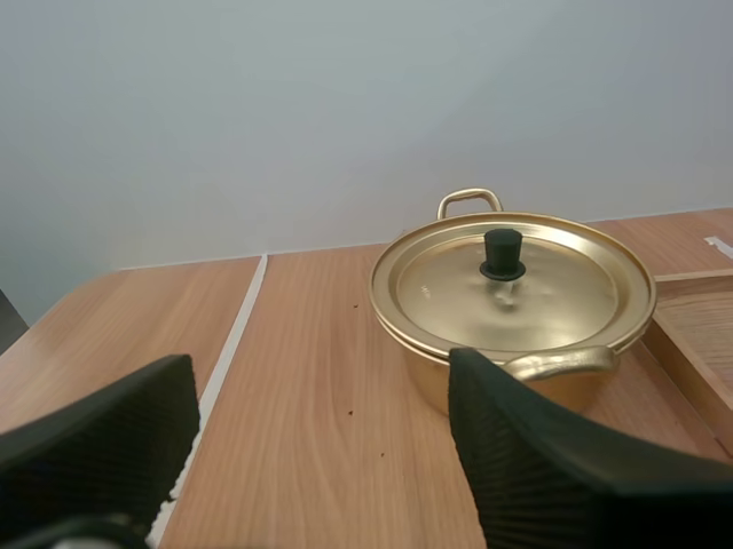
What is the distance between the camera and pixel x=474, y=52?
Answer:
Around 39.4 centimeters.
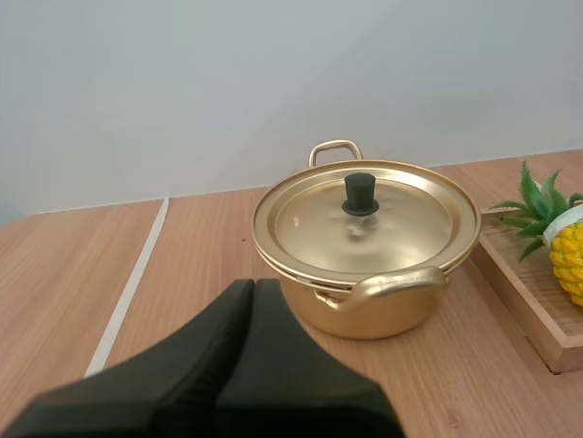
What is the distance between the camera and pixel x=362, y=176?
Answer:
Around 27.8 centimeters.
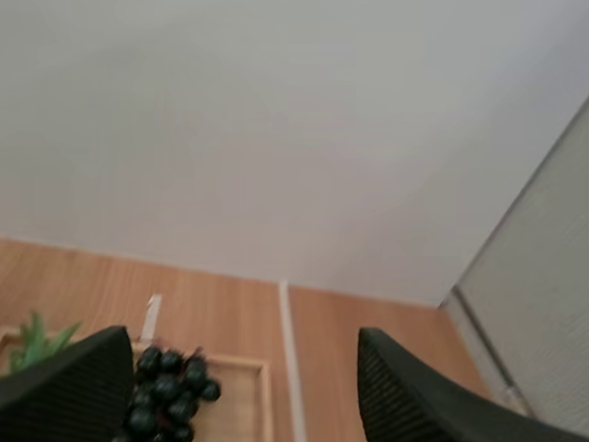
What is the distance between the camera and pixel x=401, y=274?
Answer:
Around 59.3 centimeters.
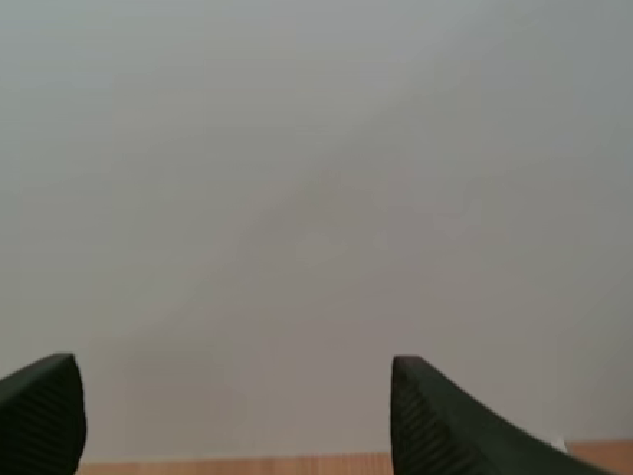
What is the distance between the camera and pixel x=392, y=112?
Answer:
Around 38.7 centimeters.
